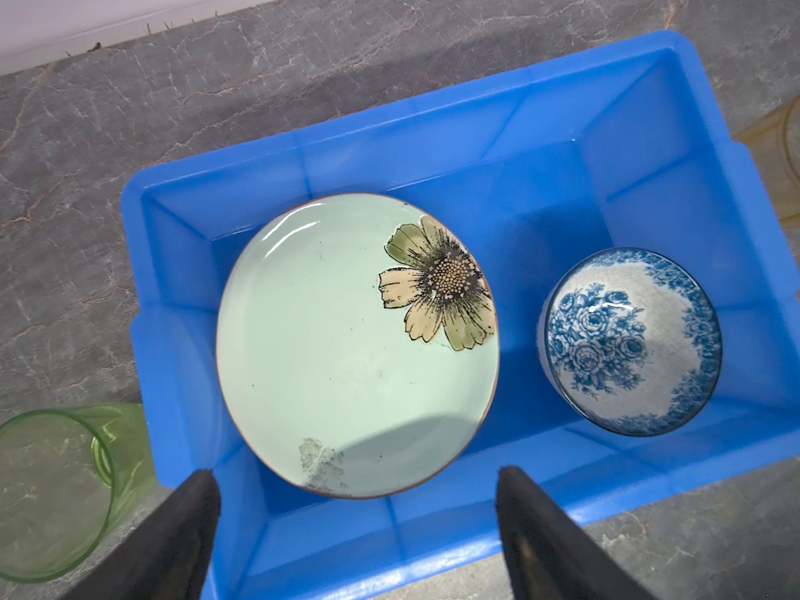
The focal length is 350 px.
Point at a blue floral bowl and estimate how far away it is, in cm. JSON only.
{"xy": [628, 343], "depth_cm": 26.9}
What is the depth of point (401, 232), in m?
0.263
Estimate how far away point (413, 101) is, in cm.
21.0
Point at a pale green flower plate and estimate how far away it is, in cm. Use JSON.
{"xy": [330, 353], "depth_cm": 25.4}
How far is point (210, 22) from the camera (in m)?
0.325
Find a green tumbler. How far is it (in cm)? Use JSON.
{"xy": [32, 492], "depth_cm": 18.9}
